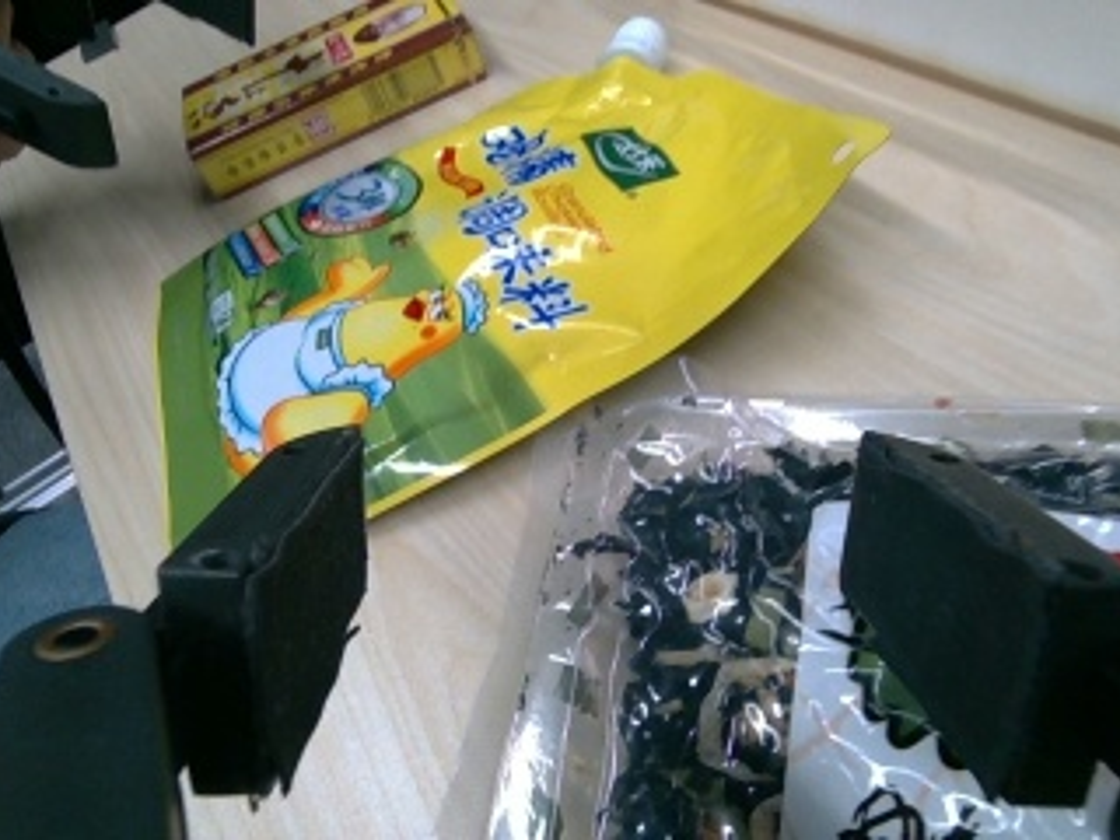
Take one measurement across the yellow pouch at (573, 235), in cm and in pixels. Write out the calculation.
Real size ≈ 20.0 cm
Edges: (161, 447), (821, 108)
Size in the image = √((821 - 161)² + (447 - 108)²) = 742 px
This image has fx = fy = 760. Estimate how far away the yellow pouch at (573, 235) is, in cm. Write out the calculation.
Depth = focal length × real size / size in the image = 760 × 20.0 / 742 = 20.5 cm
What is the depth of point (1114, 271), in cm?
17.9
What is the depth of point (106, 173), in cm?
35.6
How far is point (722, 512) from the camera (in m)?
0.160
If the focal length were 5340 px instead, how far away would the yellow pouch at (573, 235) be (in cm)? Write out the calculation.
Depth = focal length × real size / size in the image = 5340 × 20.0 / 742 = 143.9 cm
